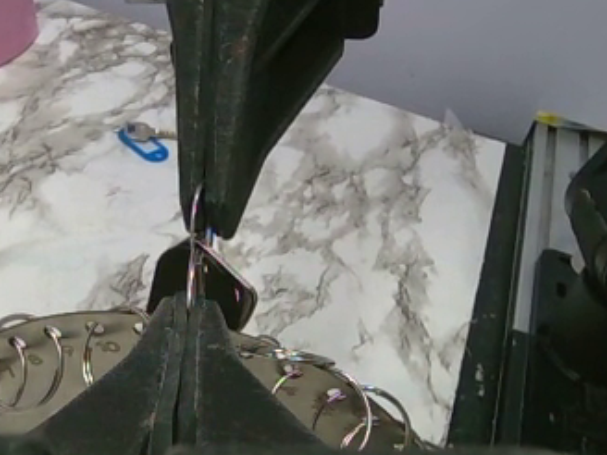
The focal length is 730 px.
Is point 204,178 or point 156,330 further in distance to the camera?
point 204,178

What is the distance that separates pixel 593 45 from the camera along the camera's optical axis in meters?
0.662

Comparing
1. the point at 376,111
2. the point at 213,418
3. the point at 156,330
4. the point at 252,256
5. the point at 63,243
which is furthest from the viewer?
the point at 376,111

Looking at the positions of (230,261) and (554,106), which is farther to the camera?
(554,106)

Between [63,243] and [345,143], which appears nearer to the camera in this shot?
[63,243]

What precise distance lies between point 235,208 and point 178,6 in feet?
0.154

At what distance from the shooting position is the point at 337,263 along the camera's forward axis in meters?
0.496

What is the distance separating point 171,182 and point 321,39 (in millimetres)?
338

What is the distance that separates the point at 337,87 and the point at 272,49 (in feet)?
1.915

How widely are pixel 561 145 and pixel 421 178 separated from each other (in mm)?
170

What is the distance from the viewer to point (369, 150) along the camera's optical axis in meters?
0.616

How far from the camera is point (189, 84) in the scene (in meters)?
0.159

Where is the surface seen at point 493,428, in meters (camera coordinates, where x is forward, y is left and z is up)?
(0.424, -0.106, -0.114)

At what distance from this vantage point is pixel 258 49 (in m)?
0.163

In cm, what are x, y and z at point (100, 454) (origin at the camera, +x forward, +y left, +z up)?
(7.2, 2.1, -2.3)

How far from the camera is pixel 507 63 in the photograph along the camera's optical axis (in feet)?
2.264

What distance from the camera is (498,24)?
26.41 inches

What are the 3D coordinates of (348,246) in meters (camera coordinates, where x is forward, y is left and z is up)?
(0.513, -0.030, -0.014)

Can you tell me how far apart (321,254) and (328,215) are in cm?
4.5

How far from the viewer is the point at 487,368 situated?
1.499 feet

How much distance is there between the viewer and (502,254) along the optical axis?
548mm

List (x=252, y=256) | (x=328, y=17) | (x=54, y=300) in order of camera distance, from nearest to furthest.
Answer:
(x=328, y=17) < (x=54, y=300) < (x=252, y=256)

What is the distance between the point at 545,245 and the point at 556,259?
2.7 cm
